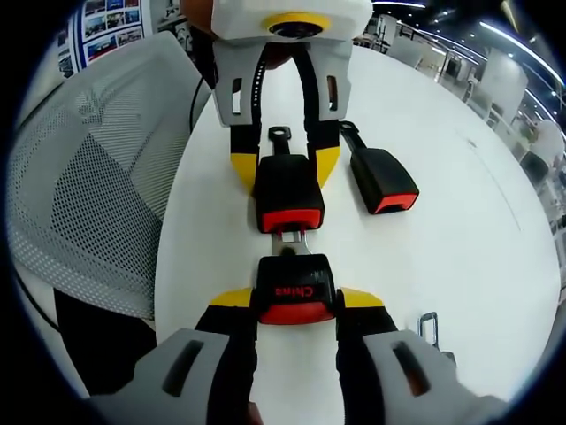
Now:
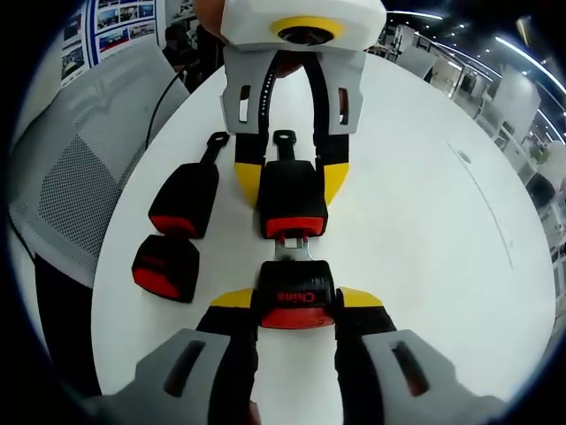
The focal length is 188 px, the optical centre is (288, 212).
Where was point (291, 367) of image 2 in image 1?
[419, 318]
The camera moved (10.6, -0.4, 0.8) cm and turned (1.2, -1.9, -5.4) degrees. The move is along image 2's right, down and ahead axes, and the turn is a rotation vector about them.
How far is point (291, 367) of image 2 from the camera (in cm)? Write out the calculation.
Same point in image 1: (419, 318)
Lens distortion: too large to triangulate
Depth ~ 9.9 cm
